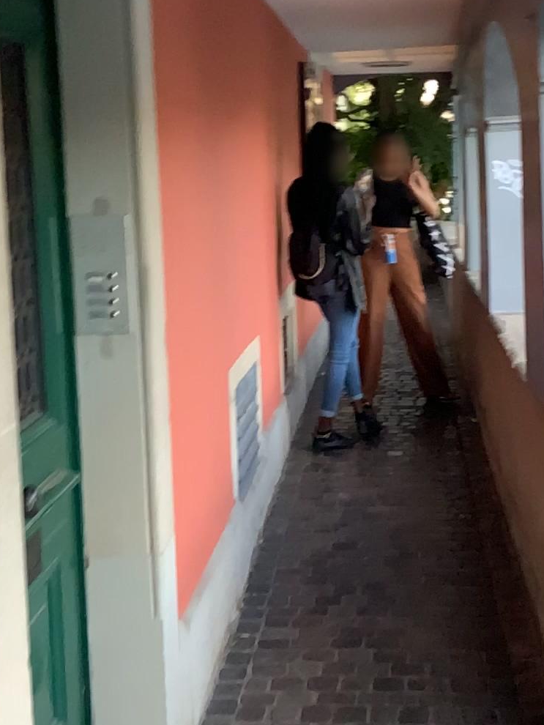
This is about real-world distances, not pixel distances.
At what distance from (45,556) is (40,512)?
0.40 feet

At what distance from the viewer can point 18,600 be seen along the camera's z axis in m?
1.78

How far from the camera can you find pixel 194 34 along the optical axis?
3.54m

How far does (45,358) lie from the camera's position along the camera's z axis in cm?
256

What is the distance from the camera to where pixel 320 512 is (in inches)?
198

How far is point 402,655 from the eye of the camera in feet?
11.7

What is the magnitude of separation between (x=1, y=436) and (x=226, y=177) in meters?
2.34

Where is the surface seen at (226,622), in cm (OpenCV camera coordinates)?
(-14, 83, 382)

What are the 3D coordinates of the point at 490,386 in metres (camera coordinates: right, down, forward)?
(0.76, 0.08, 4.03)

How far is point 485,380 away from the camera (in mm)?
4058

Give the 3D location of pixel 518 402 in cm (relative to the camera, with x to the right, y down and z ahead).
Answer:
(82, 13, 386)

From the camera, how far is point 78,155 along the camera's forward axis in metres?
2.62

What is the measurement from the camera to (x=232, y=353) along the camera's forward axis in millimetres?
4026

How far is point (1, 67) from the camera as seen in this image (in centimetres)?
239
